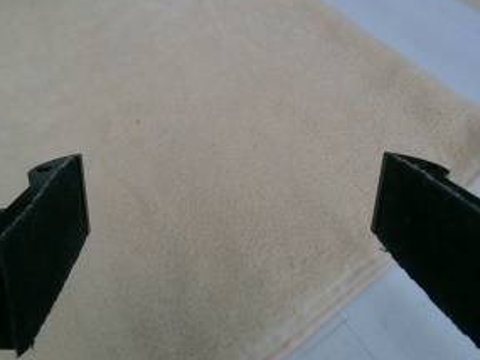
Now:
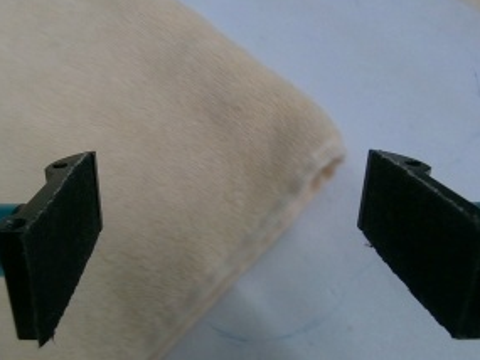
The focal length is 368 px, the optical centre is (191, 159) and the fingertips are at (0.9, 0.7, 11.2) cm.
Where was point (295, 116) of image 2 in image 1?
out of view
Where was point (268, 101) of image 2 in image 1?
[462, 110]
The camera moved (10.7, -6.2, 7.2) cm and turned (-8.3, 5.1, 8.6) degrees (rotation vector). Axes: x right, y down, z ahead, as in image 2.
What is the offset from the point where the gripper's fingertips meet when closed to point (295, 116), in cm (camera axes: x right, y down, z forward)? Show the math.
Match in image 1: out of view, so can't triangulate
Depth ~ 15.6 cm
Right of the camera = (x - centre x) * depth / focal length = (295 - 191) * 15.6 / 368 = 4.4 cm
Down from the camera = (y - centre y) * depth / focal length = (116 - 159) * 15.6 / 368 = -1.8 cm
Offset = (right, down, depth) - fingertips = (4.4, -1.8, 15.6) - (0.9, 0.7, 11.2) = (3.5, -2.5, 4.4) cm
Would the fingertips close on that exact spot? no
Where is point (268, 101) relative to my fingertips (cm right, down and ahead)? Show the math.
Match in image 1: (462, 110)
Lens distortion: small
Corrected for the turn = (462, 110) rotated by (8.3, -5.1, -8.6) degrees = (410, 22)
Parallax in x = 410 - 268 = 142 px
Pixels from centre = 410 - 191 = 219 px
Depth = (focal length * move right - pixels from centre * move ahead) / parallax = (368 * 10.7 - 219 * 7.2) / 142 = (3937.6 - 1576.8) / 142 = 2360.8 / 142 = 16.6 cm
Right of the camera = (x - centre x) * depth / focal length = (268 - 191) * 16.6 / 368 = 3.5 cm
Down from the camera = (y - centre y) * depth / focal length = (101 - 159) * 16.6 / 368 = -2.6 cm
Offset = (right, down, depth) - fingertips = (3.5, -2.6, 16.6) - (0.9, 0.7, 11.2) = (2.6, -3.3, 5.4) cm
Would the fingertips close on that exact spot? no
